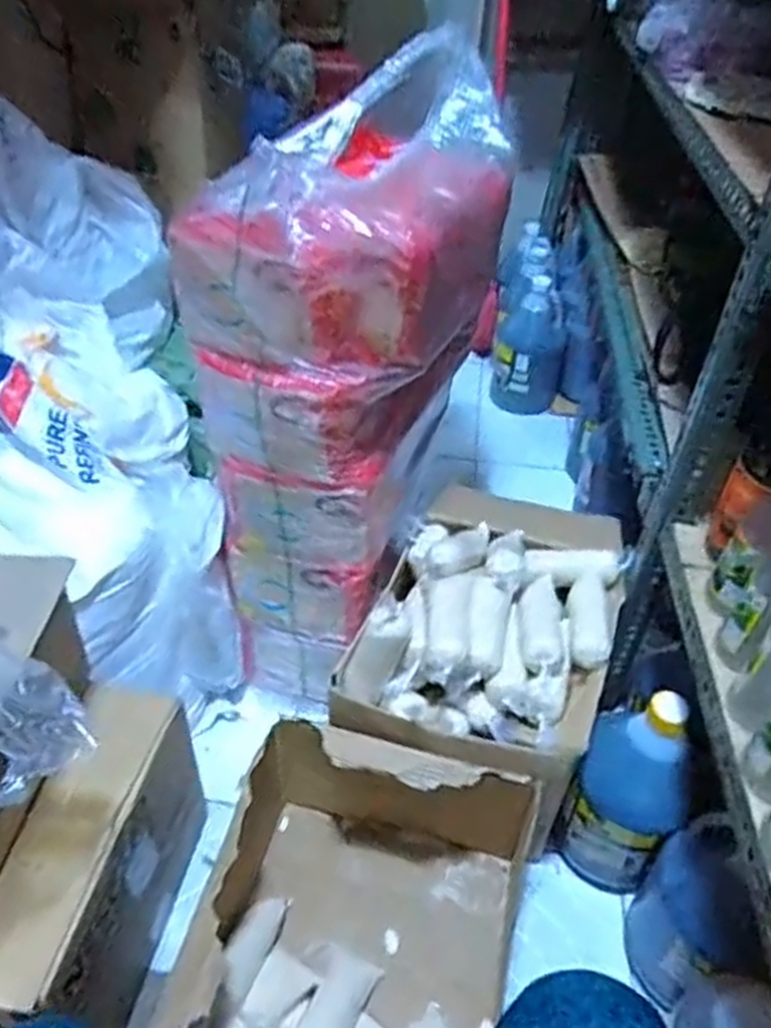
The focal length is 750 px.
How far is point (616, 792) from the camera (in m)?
0.795
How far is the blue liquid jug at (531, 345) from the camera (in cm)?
163.5
